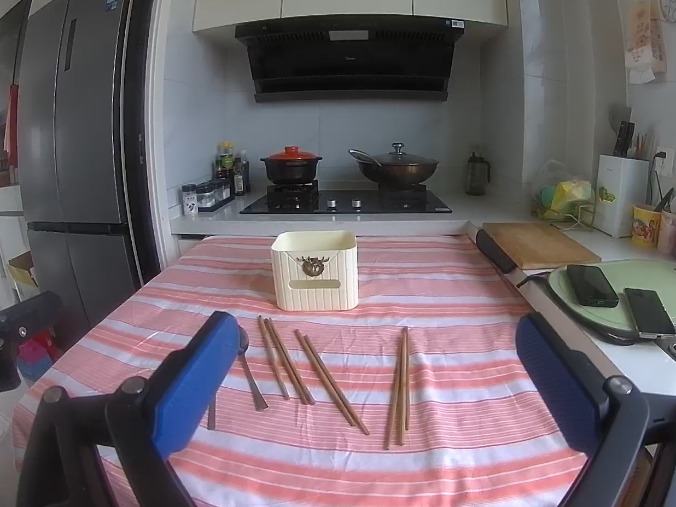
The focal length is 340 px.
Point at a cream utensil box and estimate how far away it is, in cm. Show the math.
Location: (313, 263)
Edges: (272, 271), (357, 269)
Apparent span = √((357 − 272)² + (271 − 269)²) = 85 px
Real span ≈ 15.9 cm
Depth = focal length × real span / apparent span = 340 × 15.9 / 85 = 63.6 cm
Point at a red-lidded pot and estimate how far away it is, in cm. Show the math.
Location: (295, 164)
Edges: (265, 166), (316, 163)
Apparent span = √((316 − 265)² + (166 − 163)²) = 51 px
Real span ≈ 20.4 cm
Depth = focal length × real span / apparent span = 340 × 20.4 / 51 = 136.0 cm
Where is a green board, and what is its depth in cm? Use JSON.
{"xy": [653, 271], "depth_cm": 56.1}
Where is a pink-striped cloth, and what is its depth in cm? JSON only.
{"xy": [483, 468], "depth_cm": 27.1}
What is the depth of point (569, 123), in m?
1.061
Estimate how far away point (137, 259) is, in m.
0.999
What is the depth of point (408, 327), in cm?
56.8
